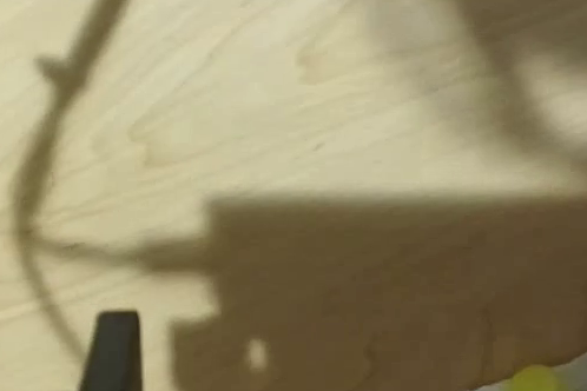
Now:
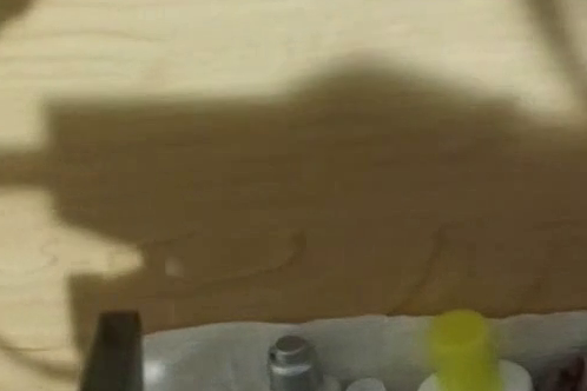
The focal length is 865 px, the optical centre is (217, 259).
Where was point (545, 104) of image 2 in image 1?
[521, 181]
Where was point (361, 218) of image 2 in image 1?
[413, 319]
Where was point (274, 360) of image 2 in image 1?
out of view
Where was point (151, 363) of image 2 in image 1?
out of view
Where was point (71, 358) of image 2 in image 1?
out of view
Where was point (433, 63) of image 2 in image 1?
[418, 183]
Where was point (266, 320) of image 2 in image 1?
out of view
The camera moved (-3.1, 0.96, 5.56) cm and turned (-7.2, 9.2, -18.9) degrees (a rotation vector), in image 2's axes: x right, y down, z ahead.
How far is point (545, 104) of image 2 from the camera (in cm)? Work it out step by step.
Same point in image 1: (521, 181)
Lens distortion: small
Without the rotation = (521, 181) rotated by (7.2, -9.2, 18.9) degrees = (403, 155)
Parallax in x = 403 - 545 = -142 px
Pixels from centre = 403 - 217 = 186 px
Depth = (focal length * move right - pixels from centre * move ahead) / parallax = (865 * (-3.1) - 186 * 5.56) / (-142) = (-2681.5 - 1034.16) / (-142) = -3715.66 / (-142) = 26.2 cm
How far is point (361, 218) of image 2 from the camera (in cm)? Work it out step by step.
Same point in image 1: (413, 319)
Lens distortion: small
Without the rotation = (413, 319) rotated by (7.2, -9.2, 18.9) degrees = (261, 248)
Parallax in x = 261 - 361 = -100 px
Pixels from centre = 261 - 217 = 44 px
Depth = (focal length * move right - pixels from centre * move ahead) / parallax = (865 * (-3.1) - 44 * 5.56) / (-100) = (-2681.5 - 244.64) / (-100) = -2926.14 / (-100) = 29.3 cm
